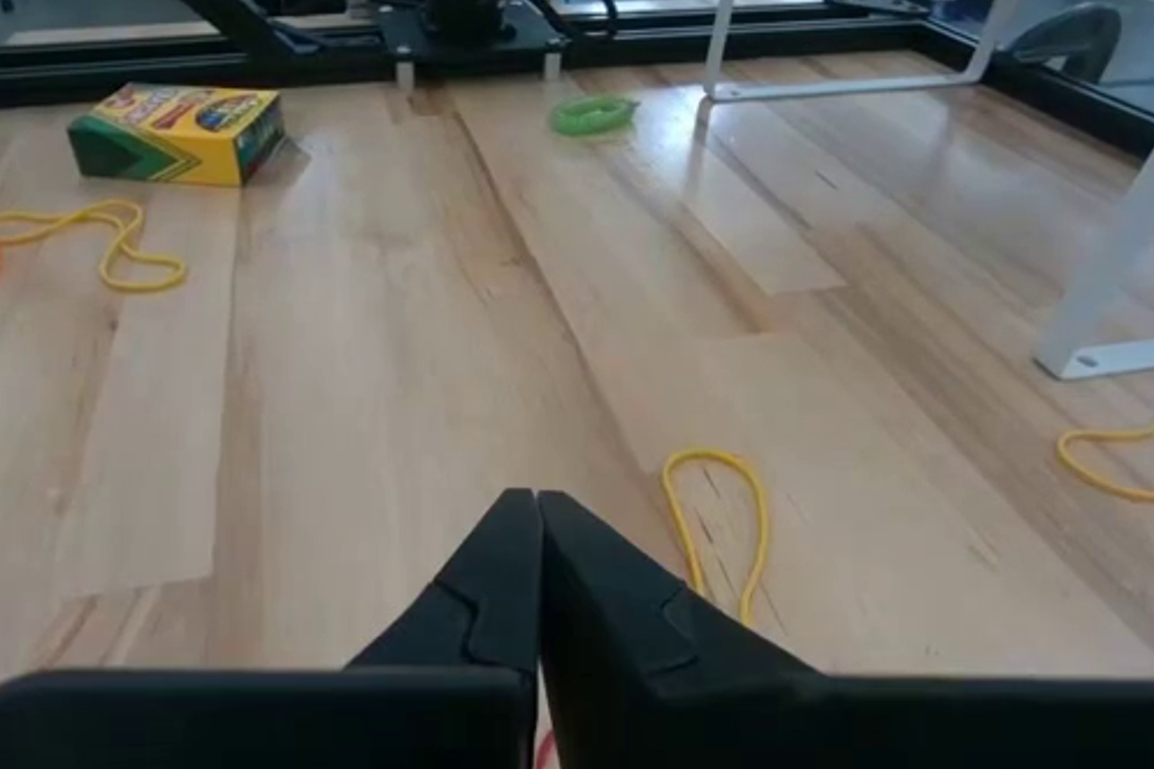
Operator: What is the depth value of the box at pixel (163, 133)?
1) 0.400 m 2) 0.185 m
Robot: 1)
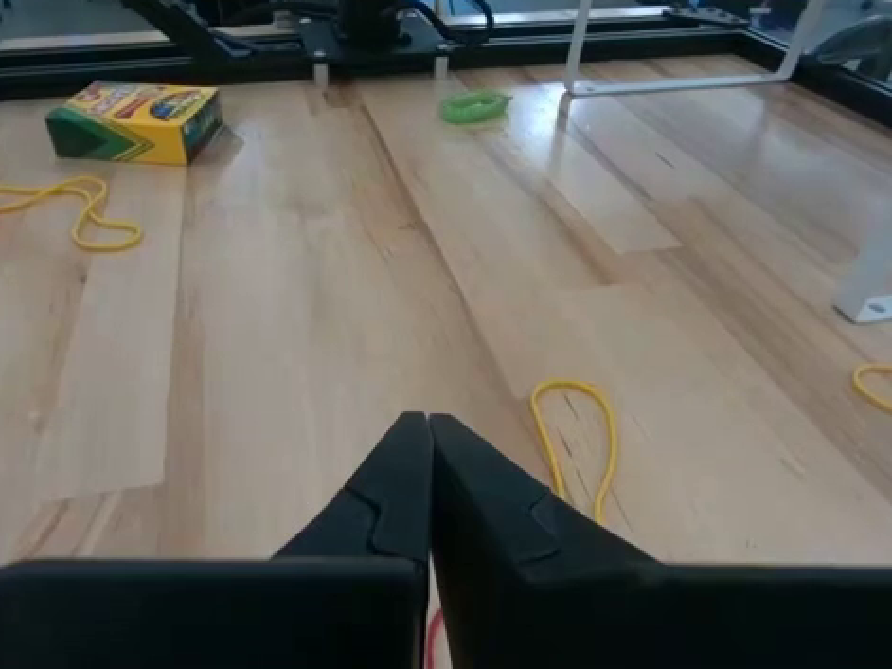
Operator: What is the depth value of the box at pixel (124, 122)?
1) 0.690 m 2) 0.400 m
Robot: 2)
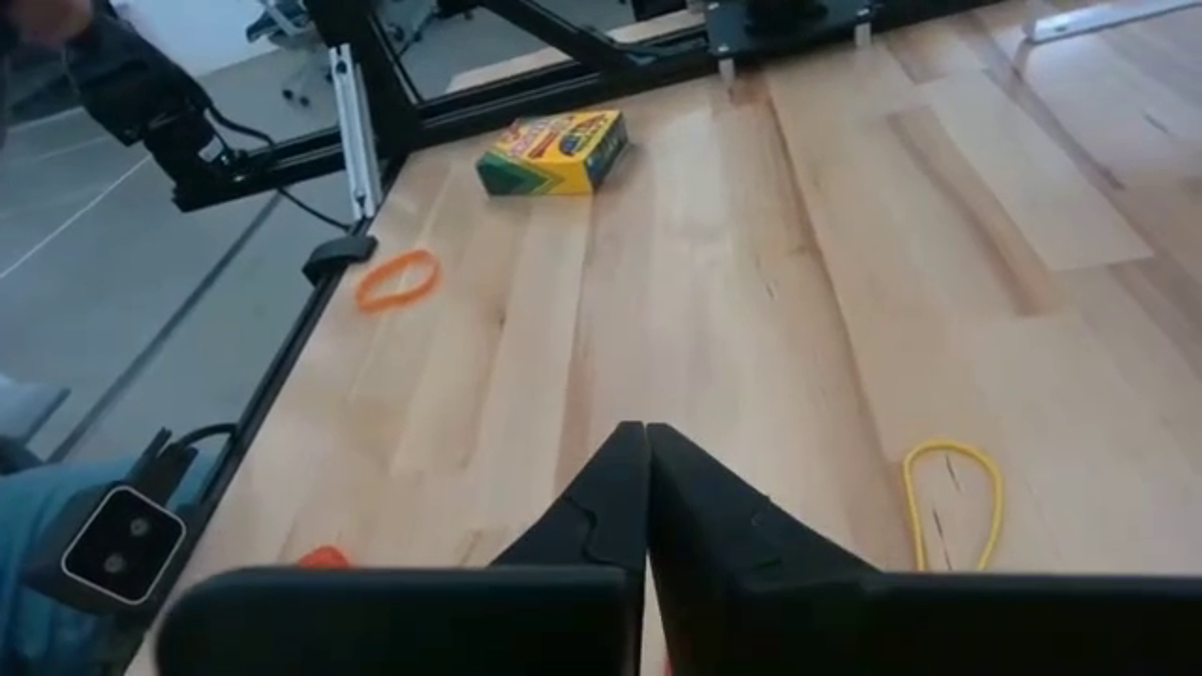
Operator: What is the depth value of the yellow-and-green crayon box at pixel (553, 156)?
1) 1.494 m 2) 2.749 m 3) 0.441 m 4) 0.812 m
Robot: 3)
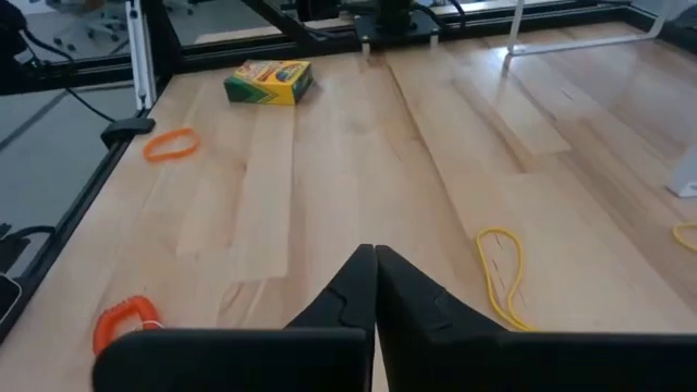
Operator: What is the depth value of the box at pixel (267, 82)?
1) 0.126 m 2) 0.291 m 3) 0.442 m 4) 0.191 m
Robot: 3)
